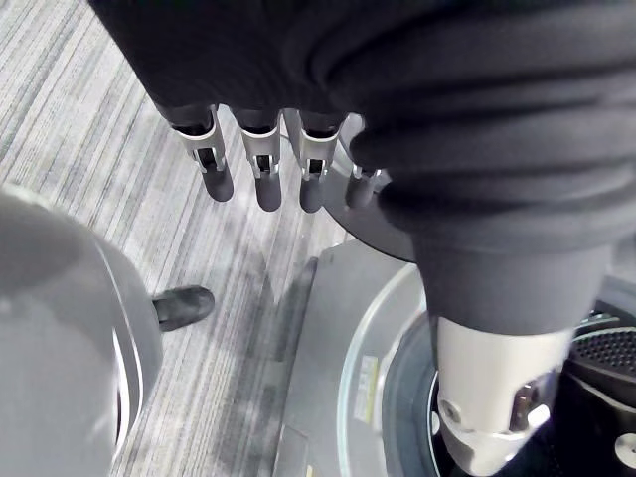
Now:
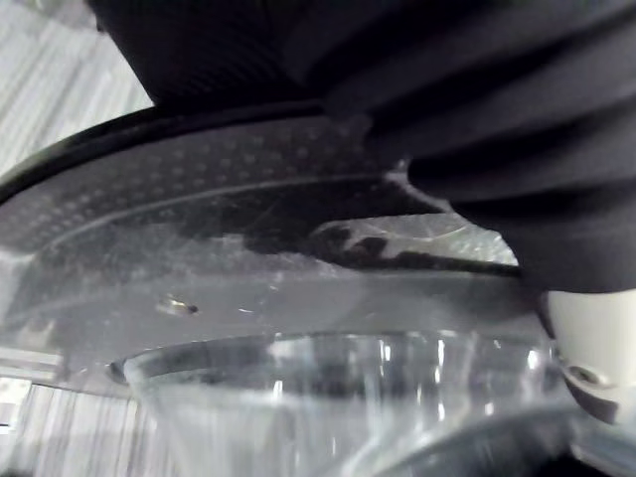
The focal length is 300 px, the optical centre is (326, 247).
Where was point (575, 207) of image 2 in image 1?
on the gripper
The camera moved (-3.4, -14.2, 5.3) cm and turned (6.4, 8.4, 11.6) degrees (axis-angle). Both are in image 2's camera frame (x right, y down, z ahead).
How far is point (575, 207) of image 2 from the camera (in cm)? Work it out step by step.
In image 1: it moves with the camera, so can't triangulate
Depth by eye ≈ 4.7 cm
